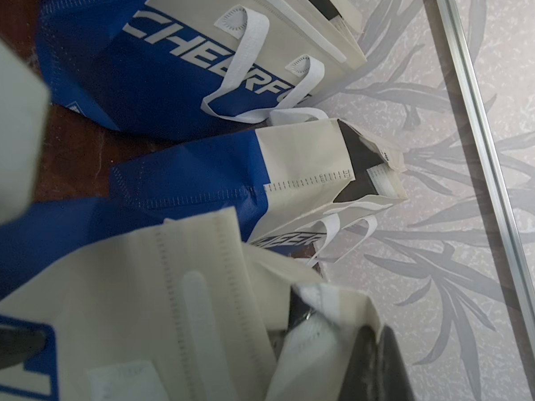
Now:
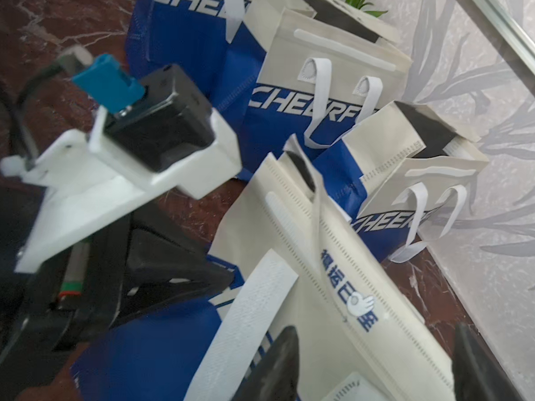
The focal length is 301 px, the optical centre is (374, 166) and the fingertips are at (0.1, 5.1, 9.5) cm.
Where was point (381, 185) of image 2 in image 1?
[290, 204]
